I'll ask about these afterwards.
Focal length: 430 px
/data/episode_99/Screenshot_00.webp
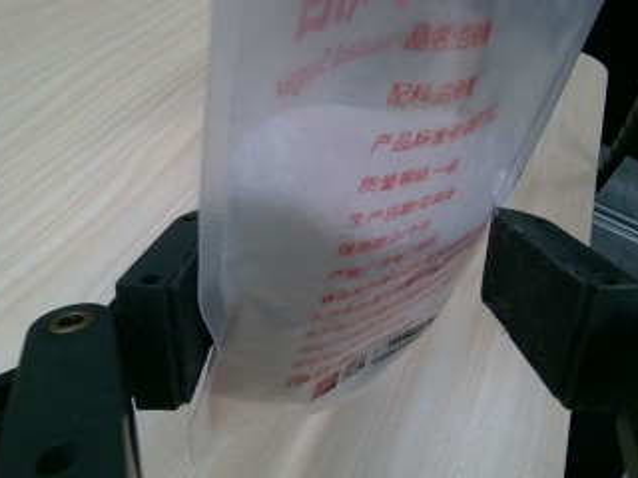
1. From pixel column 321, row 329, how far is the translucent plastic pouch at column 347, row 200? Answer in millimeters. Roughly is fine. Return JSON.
{"estimate_mm": 35}
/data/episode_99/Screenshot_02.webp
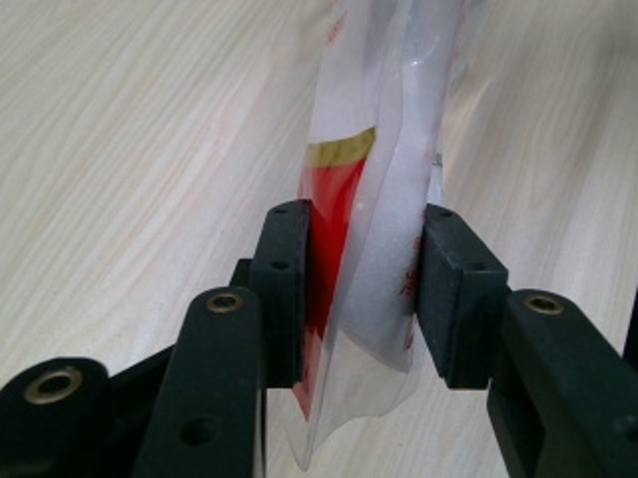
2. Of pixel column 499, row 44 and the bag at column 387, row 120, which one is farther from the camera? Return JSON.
{"estimate": "pixel column 499, row 44"}
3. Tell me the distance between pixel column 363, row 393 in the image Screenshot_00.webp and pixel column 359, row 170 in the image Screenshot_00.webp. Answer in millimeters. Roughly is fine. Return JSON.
{"estimate_mm": 145}
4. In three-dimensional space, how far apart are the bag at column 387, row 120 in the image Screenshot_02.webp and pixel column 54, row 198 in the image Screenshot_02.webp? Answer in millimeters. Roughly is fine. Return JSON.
{"estimate_mm": 248}
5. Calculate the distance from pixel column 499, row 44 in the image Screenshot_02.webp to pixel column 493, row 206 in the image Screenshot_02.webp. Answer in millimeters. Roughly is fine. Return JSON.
{"estimate_mm": 131}
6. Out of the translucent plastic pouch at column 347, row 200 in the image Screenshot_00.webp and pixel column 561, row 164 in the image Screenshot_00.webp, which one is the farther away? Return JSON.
{"estimate": "pixel column 561, row 164 in the image Screenshot_00.webp"}
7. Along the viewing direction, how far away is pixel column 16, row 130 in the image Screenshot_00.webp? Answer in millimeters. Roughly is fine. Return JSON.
{"estimate_mm": 262}
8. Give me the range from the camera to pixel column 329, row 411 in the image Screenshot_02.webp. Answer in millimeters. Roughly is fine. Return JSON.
{"estimate_mm": 116}
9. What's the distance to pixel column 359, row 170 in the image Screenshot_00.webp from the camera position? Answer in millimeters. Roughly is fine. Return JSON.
{"estimate_mm": 78}
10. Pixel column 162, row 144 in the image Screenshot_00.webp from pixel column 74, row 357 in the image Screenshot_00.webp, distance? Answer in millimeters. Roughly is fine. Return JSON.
{"estimate_mm": 229}
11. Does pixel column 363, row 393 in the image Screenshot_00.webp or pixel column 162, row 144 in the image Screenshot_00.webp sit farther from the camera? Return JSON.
{"estimate": "pixel column 162, row 144 in the image Screenshot_00.webp"}
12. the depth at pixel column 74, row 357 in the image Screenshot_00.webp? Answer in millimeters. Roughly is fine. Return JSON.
{"estimate_mm": 64}
